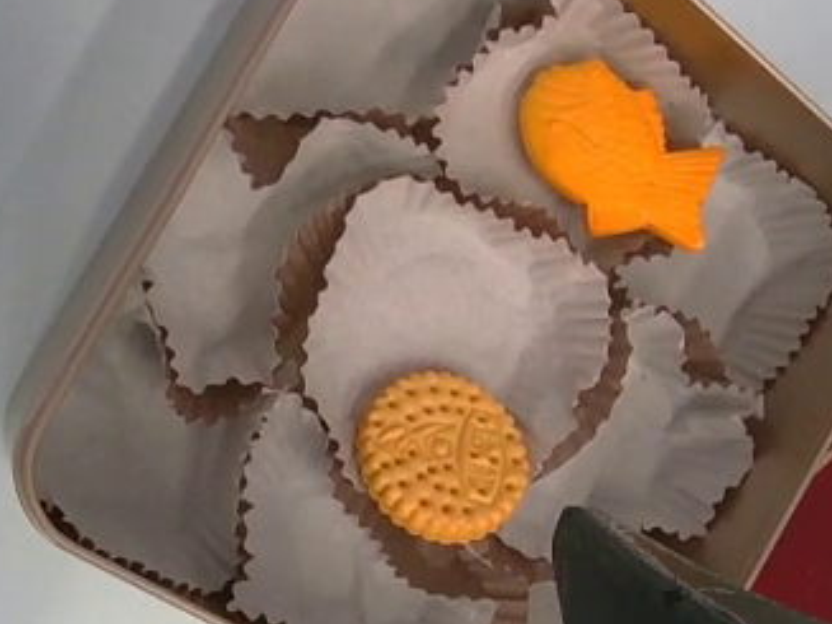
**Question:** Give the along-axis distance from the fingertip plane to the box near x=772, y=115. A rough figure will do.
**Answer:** It's 14 cm.

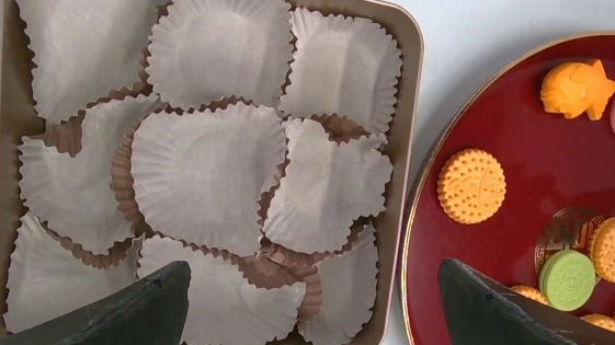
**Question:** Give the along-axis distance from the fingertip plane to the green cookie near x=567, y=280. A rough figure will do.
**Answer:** It's 8 cm.

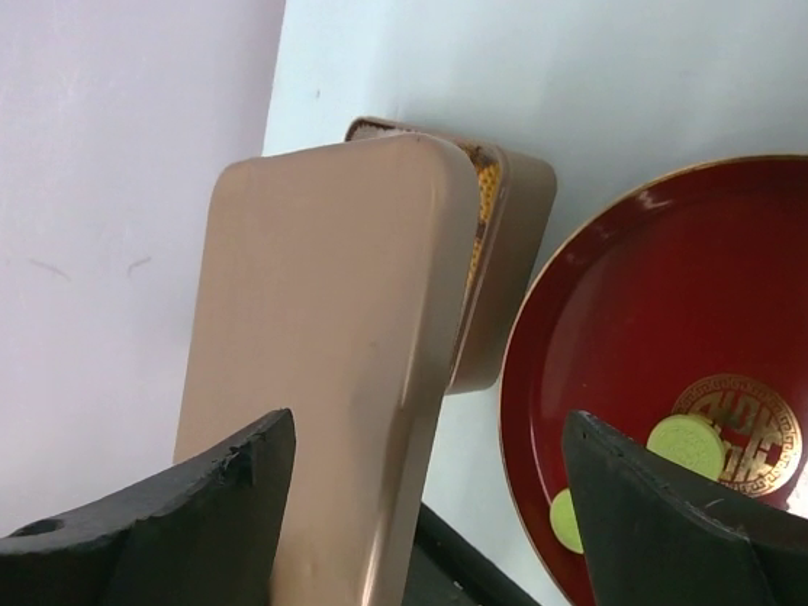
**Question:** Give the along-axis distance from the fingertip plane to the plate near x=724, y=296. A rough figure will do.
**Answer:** It's 14 cm.

